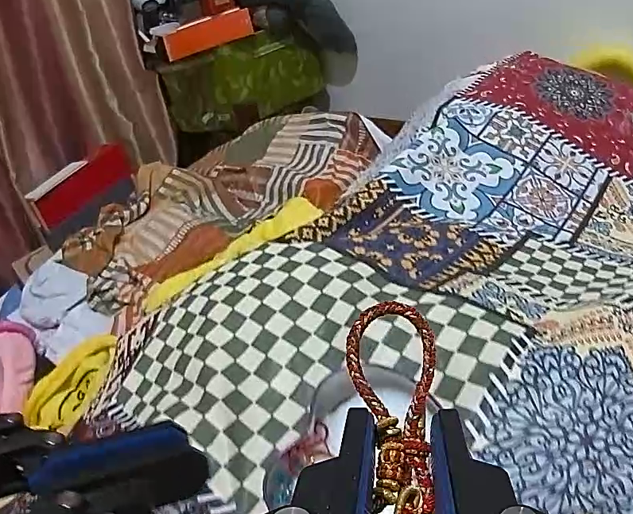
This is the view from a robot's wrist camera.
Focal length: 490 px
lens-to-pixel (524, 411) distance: 23.8 cm
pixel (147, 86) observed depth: 171.5 cm
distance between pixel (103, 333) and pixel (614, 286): 67.5 cm
